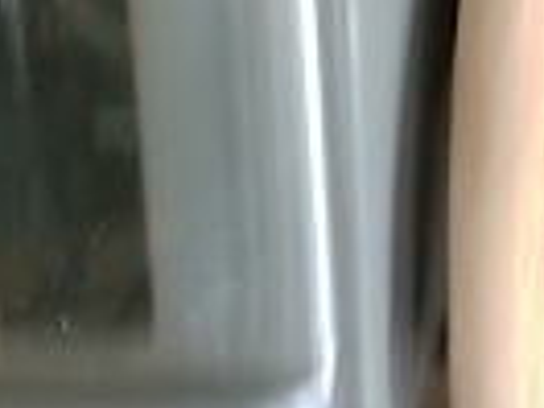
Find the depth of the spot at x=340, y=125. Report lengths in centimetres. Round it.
around 16 cm
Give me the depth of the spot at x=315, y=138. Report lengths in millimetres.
around 162 mm
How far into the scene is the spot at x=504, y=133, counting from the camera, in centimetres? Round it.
around 18 cm
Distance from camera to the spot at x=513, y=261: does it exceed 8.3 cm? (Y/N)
Y
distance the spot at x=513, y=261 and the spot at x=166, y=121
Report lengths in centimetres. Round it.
around 5 cm
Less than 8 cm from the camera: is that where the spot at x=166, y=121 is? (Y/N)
N
